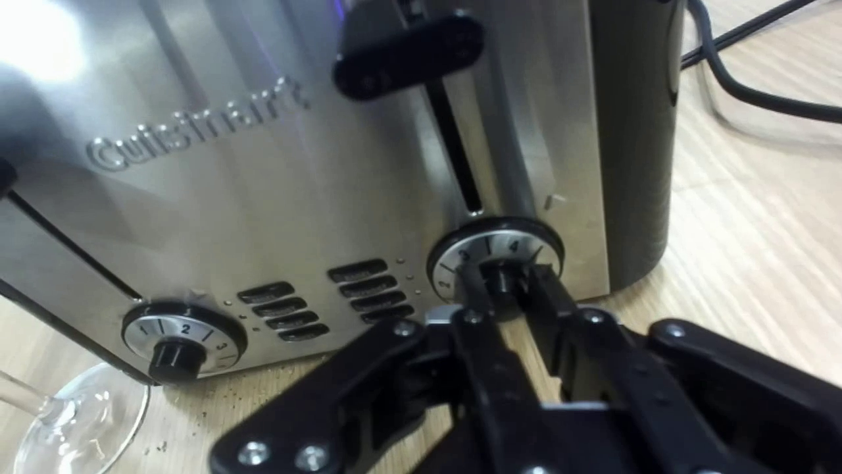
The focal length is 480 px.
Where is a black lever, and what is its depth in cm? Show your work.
Pixel: (398, 53)
Edges: (339, 50), (482, 50)
Span in the image = 482 - 339 = 143 px
Physical span ~ 2.8 cm
Distance = focal length * physical span / span in the image = 480 * 2.8 / 143 = 9.4 cm
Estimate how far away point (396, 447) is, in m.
0.200
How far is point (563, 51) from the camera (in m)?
0.120
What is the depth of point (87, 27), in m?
0.114
